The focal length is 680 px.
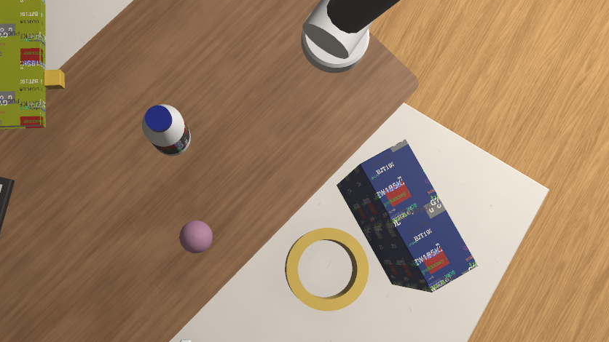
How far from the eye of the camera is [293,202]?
0.92m

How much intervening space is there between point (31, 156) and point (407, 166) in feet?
1.66

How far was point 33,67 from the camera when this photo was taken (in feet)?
2.95

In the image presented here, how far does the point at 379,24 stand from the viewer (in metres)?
1.95

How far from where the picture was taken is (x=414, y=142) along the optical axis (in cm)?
94.4

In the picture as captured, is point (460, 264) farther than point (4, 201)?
No

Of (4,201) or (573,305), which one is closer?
(4,201)

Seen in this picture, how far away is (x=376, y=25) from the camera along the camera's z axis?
1.95 meters

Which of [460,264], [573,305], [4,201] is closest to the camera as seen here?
[460,264]

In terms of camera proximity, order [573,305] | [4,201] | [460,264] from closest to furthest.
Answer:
[460,264], [4,201], [573,305]

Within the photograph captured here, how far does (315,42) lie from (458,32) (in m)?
1.19

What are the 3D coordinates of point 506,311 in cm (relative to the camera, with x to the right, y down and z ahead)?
(55.4, 38.7, 186.8)

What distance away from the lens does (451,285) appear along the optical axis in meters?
0.92

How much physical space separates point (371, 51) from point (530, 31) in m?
1.19

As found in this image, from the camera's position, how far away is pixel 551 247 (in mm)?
1899

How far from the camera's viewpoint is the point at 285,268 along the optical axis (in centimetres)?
90.4

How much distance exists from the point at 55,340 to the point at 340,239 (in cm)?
39.1

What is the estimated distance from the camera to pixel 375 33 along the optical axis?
6.372 feet

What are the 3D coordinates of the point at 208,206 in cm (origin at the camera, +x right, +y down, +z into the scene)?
(-12.9, 4.7, 91.3)

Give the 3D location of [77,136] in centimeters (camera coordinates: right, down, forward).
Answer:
(-30.5, -4.6, 91.3)

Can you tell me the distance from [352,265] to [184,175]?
256 mm

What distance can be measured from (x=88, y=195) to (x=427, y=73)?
125.3 centimetres
